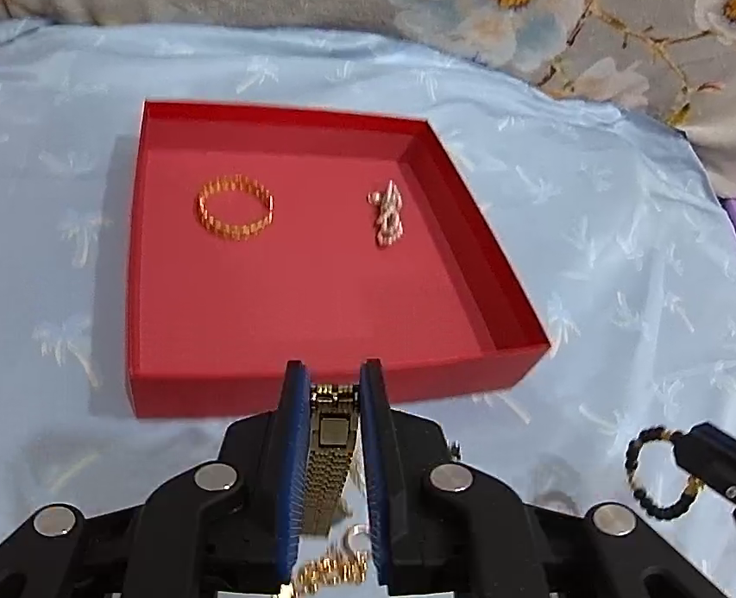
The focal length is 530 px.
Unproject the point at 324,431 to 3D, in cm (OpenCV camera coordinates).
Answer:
(-1.0, 3.3, 13.1)

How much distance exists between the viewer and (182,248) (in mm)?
344

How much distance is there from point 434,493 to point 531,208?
0.447 m

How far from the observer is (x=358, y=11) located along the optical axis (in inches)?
20.30

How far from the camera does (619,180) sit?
0.538m

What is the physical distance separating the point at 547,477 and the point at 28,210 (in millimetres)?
398

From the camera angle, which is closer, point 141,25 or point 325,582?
point 325,582

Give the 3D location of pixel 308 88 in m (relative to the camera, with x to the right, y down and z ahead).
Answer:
(-0.055, -0.199, 0.474)

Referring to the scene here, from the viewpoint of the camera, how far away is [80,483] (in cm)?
22.8

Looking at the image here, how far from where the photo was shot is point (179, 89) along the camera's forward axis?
437 mm

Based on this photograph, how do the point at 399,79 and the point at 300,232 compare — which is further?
the point at 399,79

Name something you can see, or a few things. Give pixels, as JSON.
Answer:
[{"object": "red tray", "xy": [333, 376]}, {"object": "gold watch", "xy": [333, 454]}, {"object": "gold ring bracelet", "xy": [235, 210]}]

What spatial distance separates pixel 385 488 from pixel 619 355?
38.4cm

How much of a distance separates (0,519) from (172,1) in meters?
0.509

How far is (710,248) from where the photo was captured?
1.870 feet

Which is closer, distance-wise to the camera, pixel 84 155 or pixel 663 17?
pixel 84 155

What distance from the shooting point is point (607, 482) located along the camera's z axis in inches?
12.53

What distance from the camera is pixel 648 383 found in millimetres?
390
